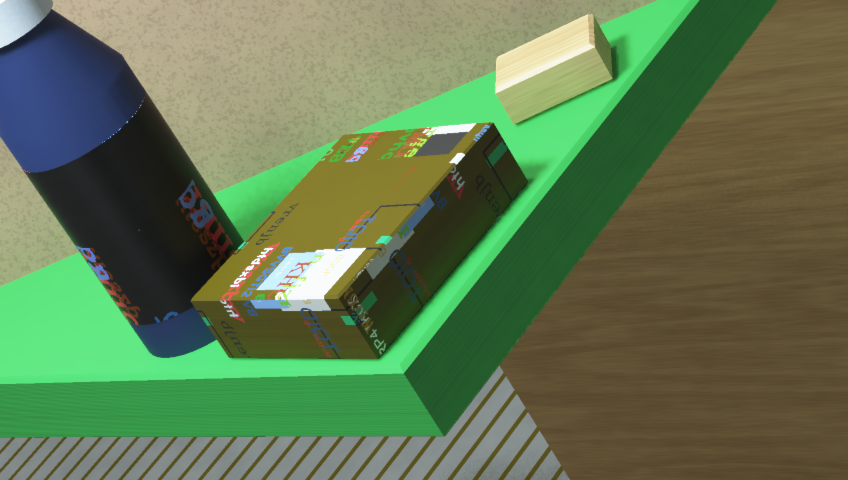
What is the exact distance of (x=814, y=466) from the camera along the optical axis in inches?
72.57

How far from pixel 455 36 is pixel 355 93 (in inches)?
1.76

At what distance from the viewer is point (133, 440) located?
2730 mm

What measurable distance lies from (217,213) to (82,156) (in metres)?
0.056

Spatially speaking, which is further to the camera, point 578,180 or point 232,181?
point 232,181

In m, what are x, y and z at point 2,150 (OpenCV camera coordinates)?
(-0.160, -0.034, 0.986)

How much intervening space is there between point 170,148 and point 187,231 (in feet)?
0.093

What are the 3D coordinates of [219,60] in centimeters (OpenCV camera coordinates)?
(-7.5, -6.6, 95.6)

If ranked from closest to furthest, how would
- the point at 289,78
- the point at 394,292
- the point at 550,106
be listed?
the point at 394,292 < the point at 550,106 < the point at 289,78

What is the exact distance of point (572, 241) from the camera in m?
0.858

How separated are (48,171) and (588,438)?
115.9 centimetres

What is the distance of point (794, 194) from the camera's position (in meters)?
1.669

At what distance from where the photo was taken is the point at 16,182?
3.256ft

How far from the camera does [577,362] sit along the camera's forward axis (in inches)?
75.38

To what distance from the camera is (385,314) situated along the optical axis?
0.812 m

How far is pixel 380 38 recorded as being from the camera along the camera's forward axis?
945 mm

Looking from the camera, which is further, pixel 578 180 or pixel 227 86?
pixel 227 86
